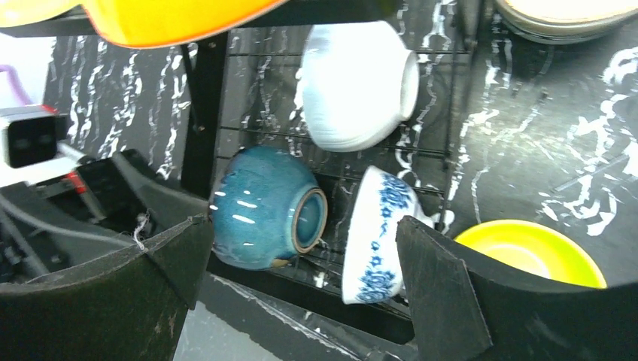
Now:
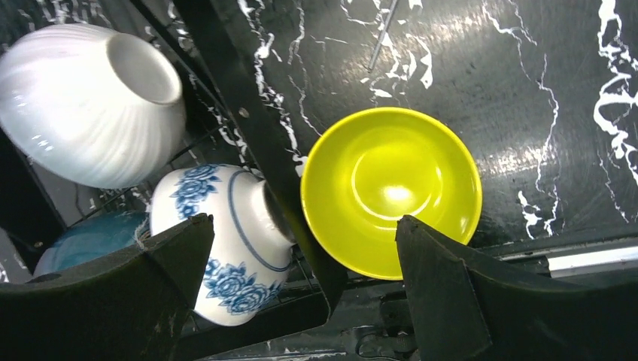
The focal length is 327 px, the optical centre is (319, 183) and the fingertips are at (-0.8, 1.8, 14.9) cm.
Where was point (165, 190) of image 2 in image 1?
[373, 182]
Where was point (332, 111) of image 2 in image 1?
[499, 197]
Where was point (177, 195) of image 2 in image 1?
[381, 193]
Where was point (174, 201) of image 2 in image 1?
[379, 198]
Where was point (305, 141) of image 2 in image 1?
[460, 200]
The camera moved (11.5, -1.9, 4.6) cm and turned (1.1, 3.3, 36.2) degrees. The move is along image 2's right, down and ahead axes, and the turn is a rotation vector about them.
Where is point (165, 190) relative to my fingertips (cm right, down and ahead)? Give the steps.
In image 1: (373, 182)
Lens distortion: small
With the camera's turn undone = (373, 182) rotated by (-1.1, -3.3, -36.2) degrees = (346, 162)
Parallax in x = 346 - 165 = 181 px
Pixels from centre = 346 - 319 = 27 px
Depth = (focal length * move right - pixels from centre * move ahead) / parallax = (327 * 11.5 - 27 * 4.6) / 181 = (3760.5 - 124.2) / 181 = 3636.3 / 181 = 20.1 cm
Right of the camera = (x - centre x) * depth / focal length = (165 - 319) * 20.1 / 327 = -9.5 cm
Down from the camera = (y - centre y) * depth / focal length = (190 - 183) * 20.1 / 327 = 0.4 cm
Offset = (right, down, depth) - fingertips = (-9.5, 0.4, 20.1) - (-0.8, 1.8, 14.9) = (-8.7, -1.4, 5.2) cm
Would the fingertips close on that exact spot? no
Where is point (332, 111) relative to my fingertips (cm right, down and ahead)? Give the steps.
In image 1: (499, 197)
Lens distortion: small
With the camera's turn undone = (499, 197) rotated by (-1.1, -3.3, -36.2) degrees = (452, 102)
Parallax in x = 452 - 332 = 120 px
Pixels from centre = 452 - 319 = 133 px
Depth = (focal length * move right - pixels from centre * move ahead) / parallax = (327 * 11.5 - 133 * 4.6) / 120 = (3760.5 - 611.8) / 120 = 3148.7 / 120 = 26.2 cm
Right of the camera = (x - centre x) * depth / focal length = (332 - 319) * 26.2 / 327 = 1.0 cm
Down from the camera = (y - centre y) * depth / focal length = (111 - 183) * 26.2 / 327 = -5.8 cm
Offset = (right, down, depth) - fingertips = (1.0, -5.8, 26.2) - (-0.8, 1.8, 14.9) = (1.8, -7.6, 11.3) cm
Would the fingertips close on that exact spot? no
